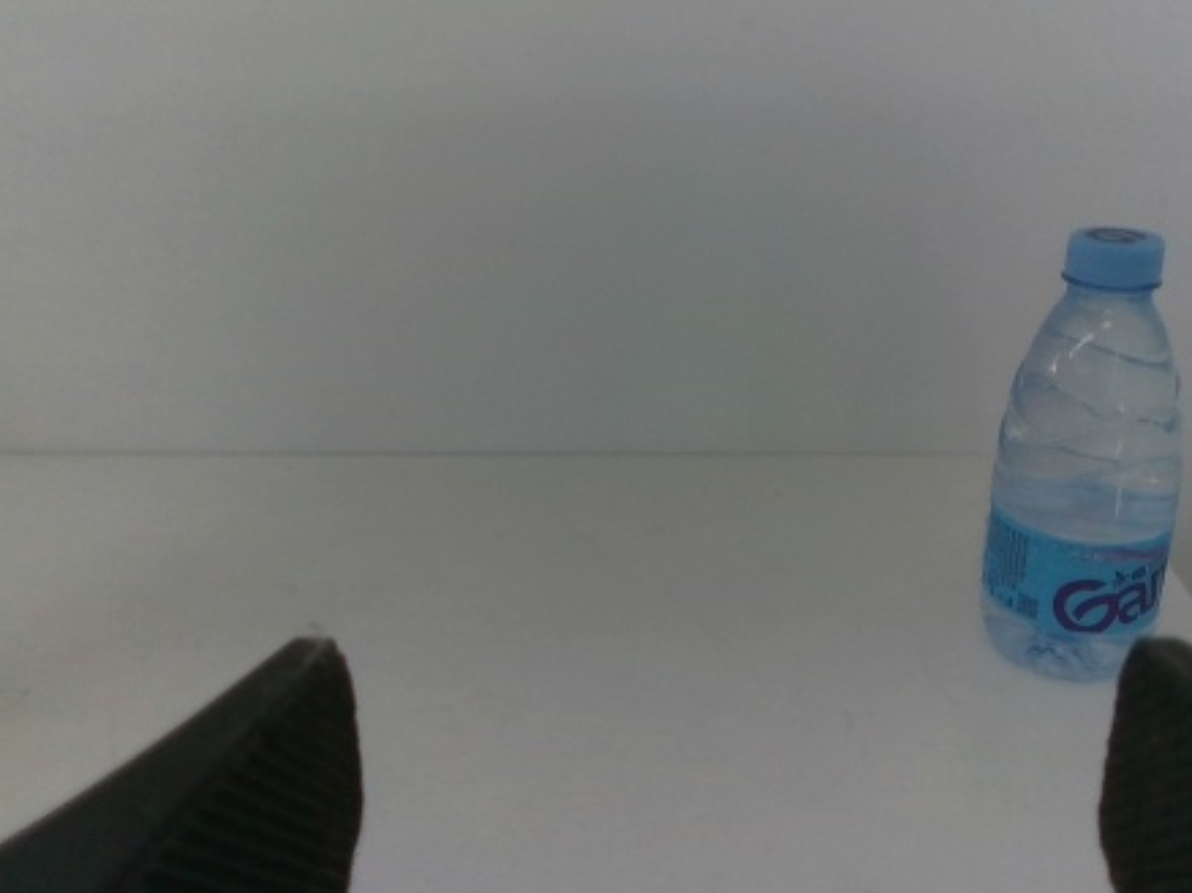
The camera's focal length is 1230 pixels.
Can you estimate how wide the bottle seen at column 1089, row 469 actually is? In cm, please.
I'd estimate 6.4 cm.
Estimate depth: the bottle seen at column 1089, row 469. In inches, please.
It's about 17.2 in away.
